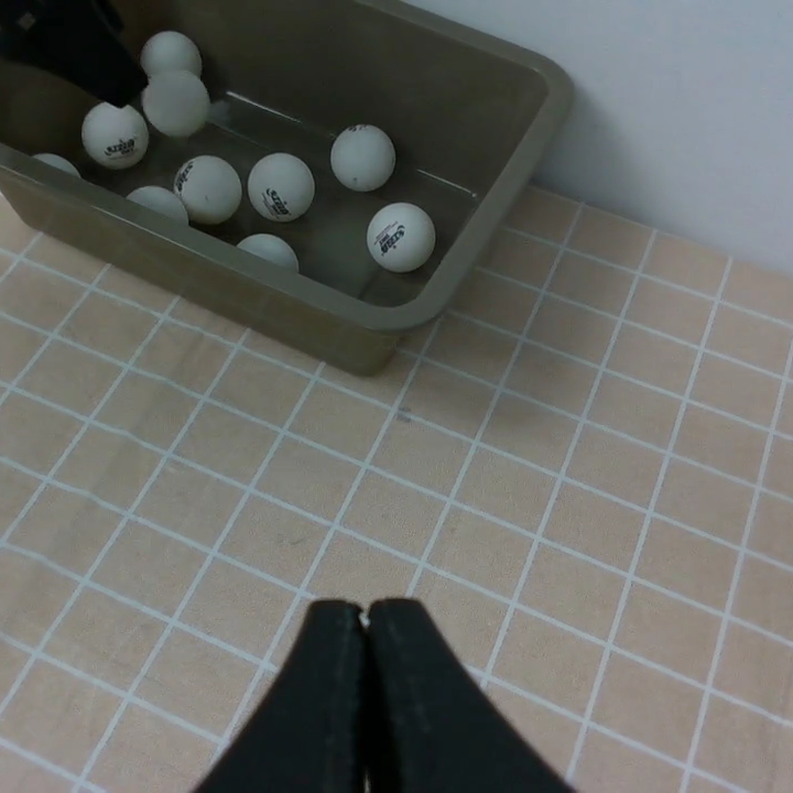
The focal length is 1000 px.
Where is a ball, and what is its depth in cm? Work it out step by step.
Position in the image: (361, 152)
Edge pixels: (363, 125), (363, 191)
Span in pixels = 191 − 125 = 66 px
Physical span ≈ 3.9 cm
Depth = focal length × physical span / span in pixels = 1000 × 3.9 / 66 = 59.1 cm
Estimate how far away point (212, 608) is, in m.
0.476
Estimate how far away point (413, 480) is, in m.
0.520
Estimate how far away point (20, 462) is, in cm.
51.4
